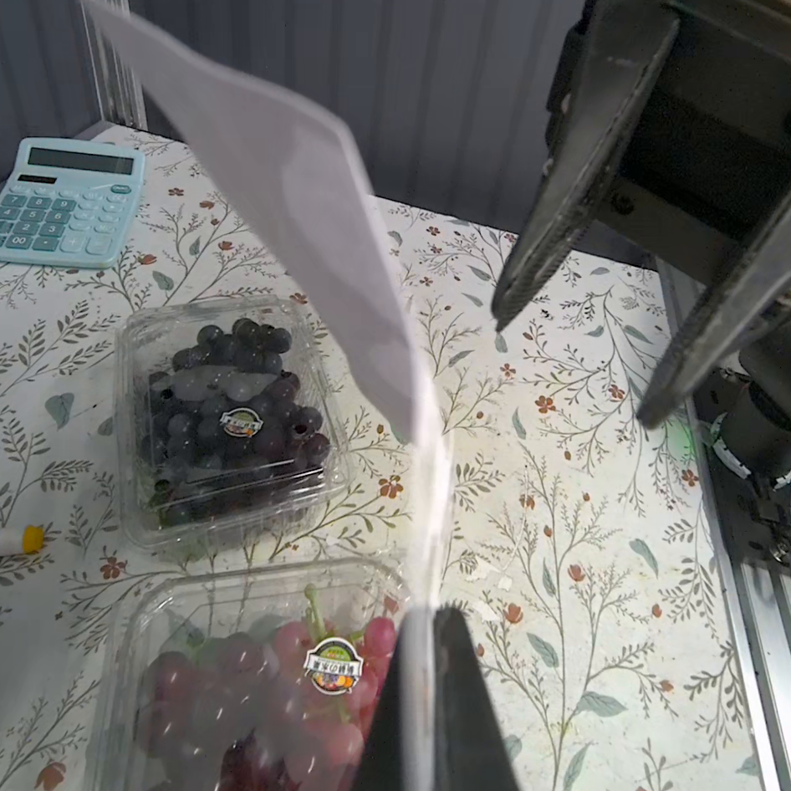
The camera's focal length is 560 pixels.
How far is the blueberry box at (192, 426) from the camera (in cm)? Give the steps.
True size ≈ 12.8 cm
Edges: (117, 436), (328, 409)
Size in pixels = √((328 − 117)² + (436 − 409)²) = 213 px
Distance from the camera = focal length × true size ÷ size in pixels = 560 × 12.8 ÷ 213 = 33.7 cm
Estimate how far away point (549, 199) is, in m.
0.128
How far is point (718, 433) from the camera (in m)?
0.493
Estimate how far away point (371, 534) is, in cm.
38.9
